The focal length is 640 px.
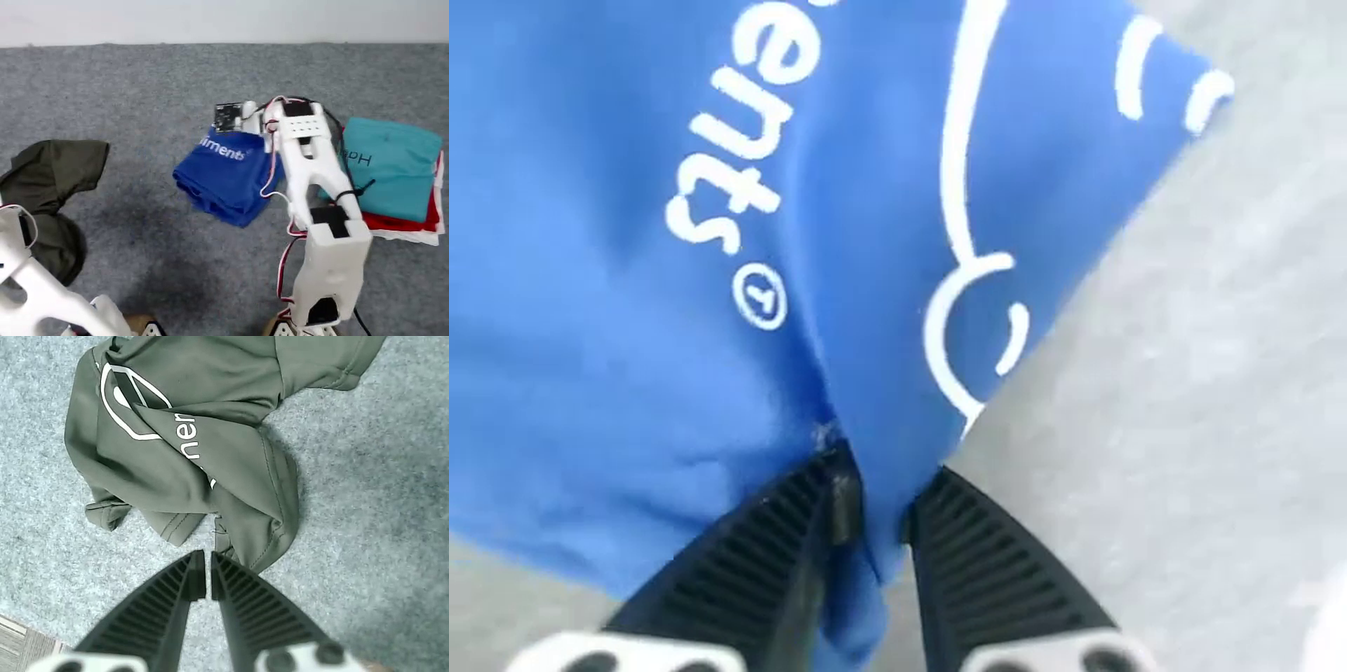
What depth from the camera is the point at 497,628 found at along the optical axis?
0.507 feet

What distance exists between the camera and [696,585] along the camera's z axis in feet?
0.27

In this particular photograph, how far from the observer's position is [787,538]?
0.307ft

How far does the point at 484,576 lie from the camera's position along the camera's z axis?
14.9 centimetres

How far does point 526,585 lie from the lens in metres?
0.15

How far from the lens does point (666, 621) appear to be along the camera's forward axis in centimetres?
7.5

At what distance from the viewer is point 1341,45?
7.47 inches
